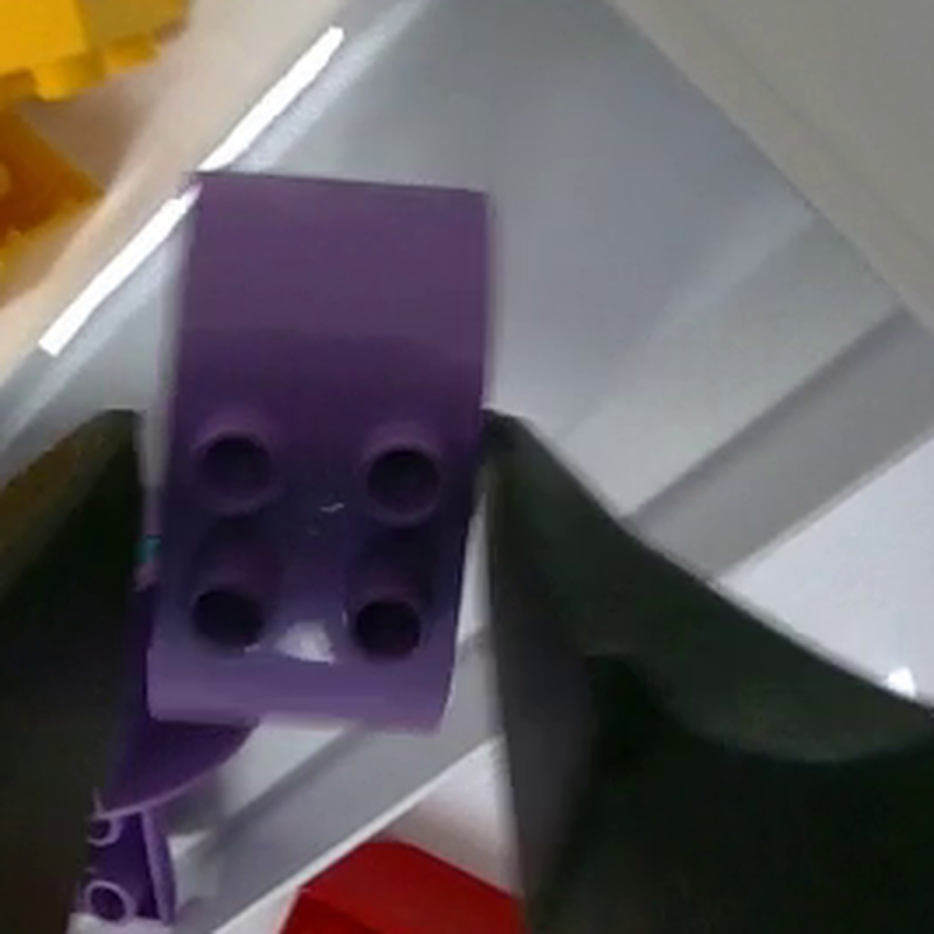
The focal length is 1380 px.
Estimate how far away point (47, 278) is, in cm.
21.2
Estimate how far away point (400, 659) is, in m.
0.143
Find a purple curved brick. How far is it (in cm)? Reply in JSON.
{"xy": [323, 390], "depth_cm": 14.1}
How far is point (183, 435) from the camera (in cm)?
14.1
